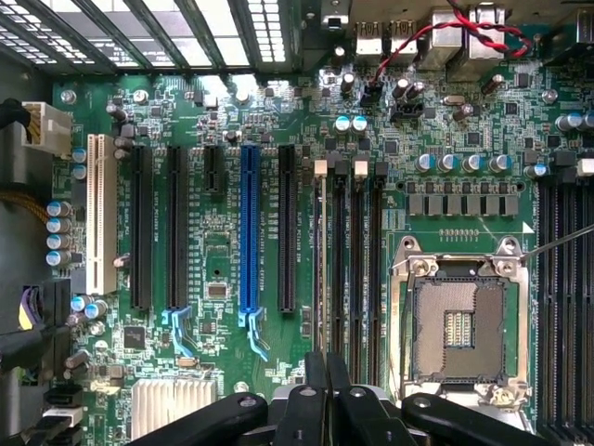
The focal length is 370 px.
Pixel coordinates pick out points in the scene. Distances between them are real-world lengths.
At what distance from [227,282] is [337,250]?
64 millimetres

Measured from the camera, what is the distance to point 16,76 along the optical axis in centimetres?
19.3

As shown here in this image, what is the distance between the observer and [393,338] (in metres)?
0.203

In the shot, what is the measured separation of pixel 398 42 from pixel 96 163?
17.2 cm

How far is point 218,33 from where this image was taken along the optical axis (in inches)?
6.64

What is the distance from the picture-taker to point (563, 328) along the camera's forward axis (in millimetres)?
198

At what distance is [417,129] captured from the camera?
0.204 metres

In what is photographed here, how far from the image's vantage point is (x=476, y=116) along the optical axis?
0.667ft

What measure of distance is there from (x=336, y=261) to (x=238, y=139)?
88 mm

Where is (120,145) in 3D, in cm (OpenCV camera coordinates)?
(-9.6, -4.4, 19.7)

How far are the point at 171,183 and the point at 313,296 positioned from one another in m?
0.102

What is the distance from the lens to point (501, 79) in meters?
0.190

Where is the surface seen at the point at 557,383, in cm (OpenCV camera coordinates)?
(14.5, 8.7, 20.1)

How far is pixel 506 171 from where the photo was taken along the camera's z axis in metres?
0.203

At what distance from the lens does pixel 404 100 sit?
20.3 cm

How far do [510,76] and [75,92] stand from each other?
0.811ft

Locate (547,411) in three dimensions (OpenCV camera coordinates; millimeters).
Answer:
(139, 101, 200)

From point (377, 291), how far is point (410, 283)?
19mm
